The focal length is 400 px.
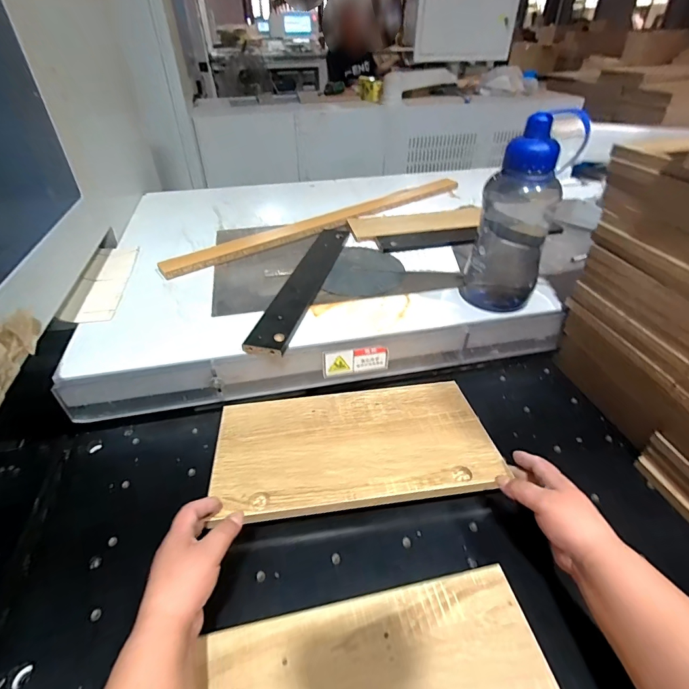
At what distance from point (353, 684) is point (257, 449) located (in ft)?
0.898

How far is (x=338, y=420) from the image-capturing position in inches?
22.68

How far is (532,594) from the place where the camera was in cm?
42.3

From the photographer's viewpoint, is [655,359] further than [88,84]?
No

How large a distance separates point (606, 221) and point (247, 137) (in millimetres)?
1885

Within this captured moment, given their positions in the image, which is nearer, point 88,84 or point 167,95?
point 88,84

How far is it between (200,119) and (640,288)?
1987 millimetres

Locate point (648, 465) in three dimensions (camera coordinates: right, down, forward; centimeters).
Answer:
(39.5, 15.8, 52.3)

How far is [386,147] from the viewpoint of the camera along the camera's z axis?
223.4 cm

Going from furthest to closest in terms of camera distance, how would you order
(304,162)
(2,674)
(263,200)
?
1. (304,162)
2. (263,200)
3. (2,674)

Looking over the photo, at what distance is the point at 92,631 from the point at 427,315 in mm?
556

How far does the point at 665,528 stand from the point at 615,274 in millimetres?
314

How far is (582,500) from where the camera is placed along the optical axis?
394 millimetres

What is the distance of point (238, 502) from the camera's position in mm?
467

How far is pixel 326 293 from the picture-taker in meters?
0.679

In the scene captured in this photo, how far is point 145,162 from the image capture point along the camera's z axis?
1.141m

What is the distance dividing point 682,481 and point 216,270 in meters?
0.754

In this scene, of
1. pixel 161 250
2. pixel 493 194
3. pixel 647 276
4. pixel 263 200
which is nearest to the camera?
pixel 647 276

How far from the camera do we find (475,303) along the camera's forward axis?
25.58 inches

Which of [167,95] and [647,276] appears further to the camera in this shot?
[167,95]

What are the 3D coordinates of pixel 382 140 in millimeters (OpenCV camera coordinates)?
(211, -1125, 2217)

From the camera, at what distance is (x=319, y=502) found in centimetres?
45.6

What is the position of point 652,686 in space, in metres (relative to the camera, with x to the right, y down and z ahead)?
(0.230, 0.255, 0.300)
